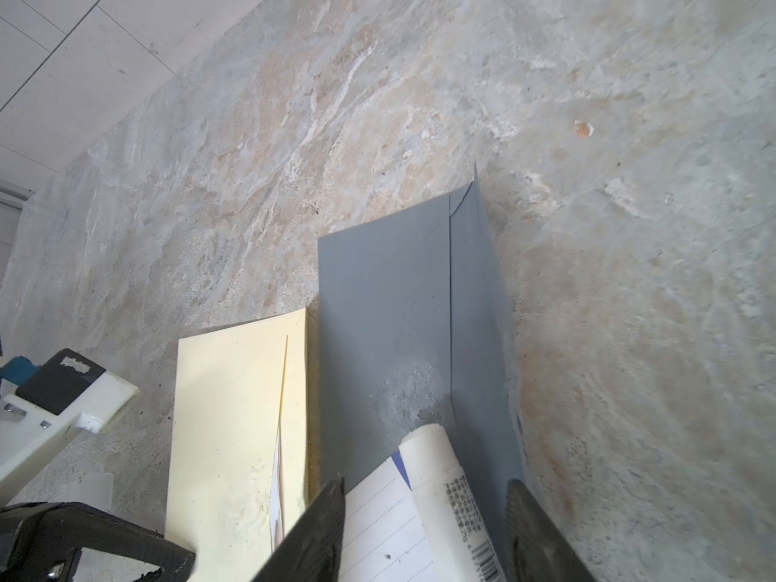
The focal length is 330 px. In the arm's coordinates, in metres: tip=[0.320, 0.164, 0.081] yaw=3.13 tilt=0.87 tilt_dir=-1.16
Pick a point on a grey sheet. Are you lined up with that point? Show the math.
Grey sheet: at (385, 312)
Spot straight below the gripper: (457, 479)
Offset right in the picture: about -0.048 m
Offset up in the picture: about 0.077 m
Picture right, in the arm's axes = (cos(yaw), sin(yaw)) = (cos(3.13), sin(3.13)) = (-1.000, 0.012)
Picture up, in the arm's axes = (-sin(yaw), cos(yaw)) = (-0.012, -1.000)
Move = offset right * picture right + offset up * picture up = -0.048 * (-1.000, 0.012) + 0.077 * (-0.012, -1.000) = (0.047, -0.078) m
New position = tip + move = (0.320, 0.164) + (0.047, -0.078) = (0.367, 0.086) m
Length of the move = sqrt(0.047^2 + (-0.078)^2) = 0.091 m
Lined up (within 0.02 m)? 0.091 >= 0.02, so no
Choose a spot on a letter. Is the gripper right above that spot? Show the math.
Letter: at (376, 529)
Spot straight below the gripper: (457, 479)
Offset right in the picture: about -0.052 m
Offset up in the picture: about -0.028 m
Picture right, in the arm's axes = (cos(yaw), sin(yaw)) = (cos(3.13), sin(3.13)) = (-1.000, 0.012)
Picture up, in the arm's axes = (-sin(yaw), cos(yaw)) = (-0.012, -1.000)
Move = offset right * picture right + offset up * picture up = -0.052 * (-1.000, 0.012) + (-0.028) * (-0.012, -1.000) = (0.052, 0.027) m
New position = tip + move = (0.320, 0.164) + (0.052, 0.027) = (0.372, 0.191) m
Length of the move = sqrt(0.052^2 + 0.027^2) = 0.059 m
Lined up (within 0.02 m)? 0.059 >= 0.02, so no
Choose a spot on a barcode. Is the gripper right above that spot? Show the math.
Barcode: at (486, 563)
Spot straight below the gripper: (457, 479)
Offset right in the picture: about 0.010 m
Offset up in the picture: about -0.025 m
Picture right, in the arm's axes = (cos(yaw), sin(yaw)) = (cos(3.13), sin(3.13)) = (-1.000, 0.012)
Picture up, in the arm's axes = (-sin(yaw), cos(yaw)) = (-0.012, -1.000)
Move = offset right * picture right + offset up * picture up = 0.010 * (-1.000, 0.012) + (-0.025) * (-0.012, -1.000) = (-0.010, 0.025) m
New position = tip + move = (0.320, 0.164) + (-0.010, 0.025) = (0.310, 0.189) m
Length of the move = sqrt((-0.010)^2 + 0.025^2) = 0.027 m
Lined up (within 0.02 m)? 0.027 >= 0.02, so no
